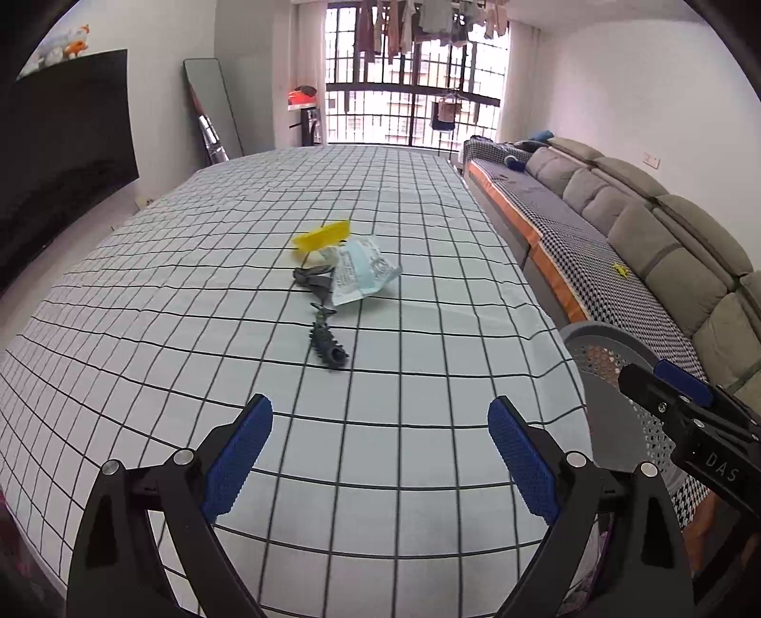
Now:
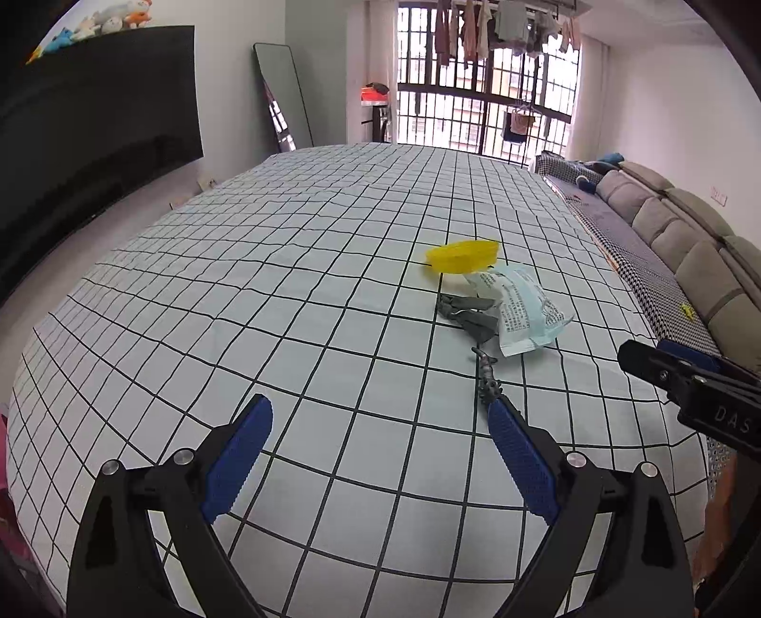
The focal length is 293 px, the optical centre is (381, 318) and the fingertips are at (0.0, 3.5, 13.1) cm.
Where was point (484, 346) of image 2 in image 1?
[325, 301]
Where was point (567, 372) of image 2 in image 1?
[404, 315]
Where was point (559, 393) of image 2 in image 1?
[391, 332]
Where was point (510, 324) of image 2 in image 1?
[341, 281]
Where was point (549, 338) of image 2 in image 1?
[378, 288]
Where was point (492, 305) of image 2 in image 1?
[328, 269]
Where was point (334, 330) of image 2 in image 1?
[217, 306]
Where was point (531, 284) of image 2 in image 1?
[369, 248]
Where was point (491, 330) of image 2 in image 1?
[326, 288]
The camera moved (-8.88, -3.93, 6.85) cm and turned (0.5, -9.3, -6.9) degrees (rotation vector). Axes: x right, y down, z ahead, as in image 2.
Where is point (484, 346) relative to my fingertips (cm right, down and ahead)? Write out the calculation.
Match in image 1: (325, 301)
Lens distortion: small
Corrected for the turn = (325, 301) rotated by (-0.5, 9.3, 6.9) degrees = (375, 300)
Shift in x = 375 - 484 = -109 px
Pixels from centre = 375 - 381 = -6 px
Depth = (focal length × move right - pixels from centre × move ahead) / shift = (293 × (-8.88) - (-6) × 6.85) / (-109) = (-2601.84 - (-41.1)) / (-109) = -2560.74 / (-109) = 23.5 cm
Right of the camera ≈ 8.7 cm
Down from the camera ≈ 2.4 cm
Offset = (right, down, depth) - fingertips = (8.7, 2.4, 23.5) - (0.0, 3.5, 13.1) = (8.7, -1.1, 10.4) cm
Between the fingers? no
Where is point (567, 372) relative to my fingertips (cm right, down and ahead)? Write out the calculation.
Match in image 1: (404, 315)
Lens distortion: too large to triangulate
Estimated depth ≈ 20.7 cm
Right of the camera ≈ 15.6 cm
Down from the camera ≈ 4.5 cm
Offset = (right, down, depth) - fingertips = (15.6, 4.5, 20.7) - (0.0, 3.5, 13.1) = (15.6, 1.0, 7.6) cm
Between the fingers? no
